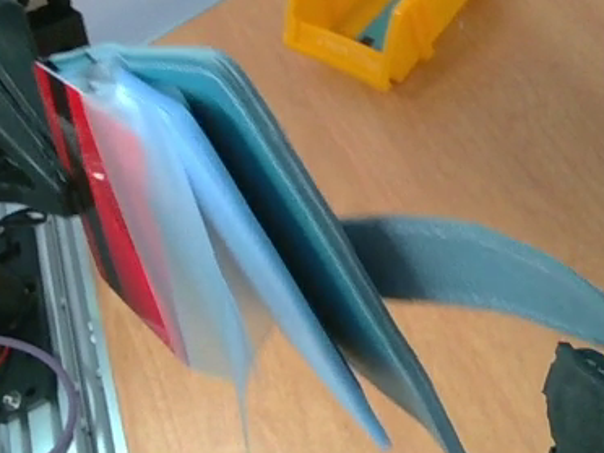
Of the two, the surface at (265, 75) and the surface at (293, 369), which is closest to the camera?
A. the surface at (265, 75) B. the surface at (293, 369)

B.

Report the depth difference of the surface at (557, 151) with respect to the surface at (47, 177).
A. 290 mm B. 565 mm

A.

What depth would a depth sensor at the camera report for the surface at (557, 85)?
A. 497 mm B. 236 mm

A.

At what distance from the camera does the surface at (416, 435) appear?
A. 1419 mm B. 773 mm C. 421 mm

C.

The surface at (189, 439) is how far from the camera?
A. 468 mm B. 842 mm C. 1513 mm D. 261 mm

A.

